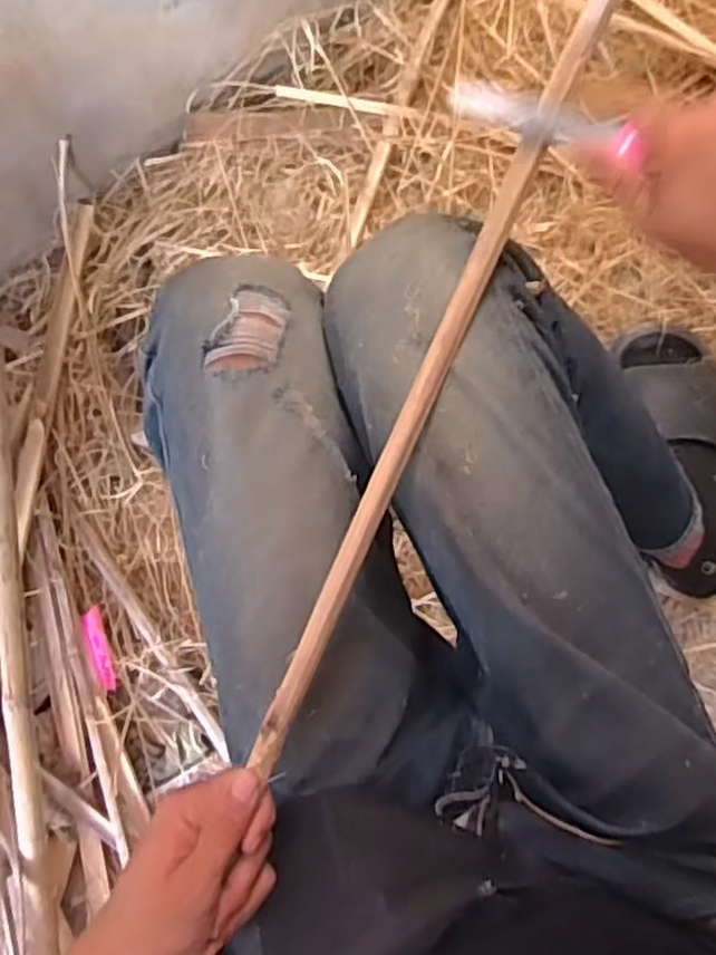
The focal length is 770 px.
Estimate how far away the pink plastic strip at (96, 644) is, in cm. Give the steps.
Edges: (88, 609), (109, 693)
Actual size ≈ 10.2 cm
Size in pixels = √((109 − 88)² + (693 − 609)²) = 87 px
Distance from the camera = focal length × actual size ÷ size in pixels = 770 × 10.2 ÷ 87 = 90.3 cm
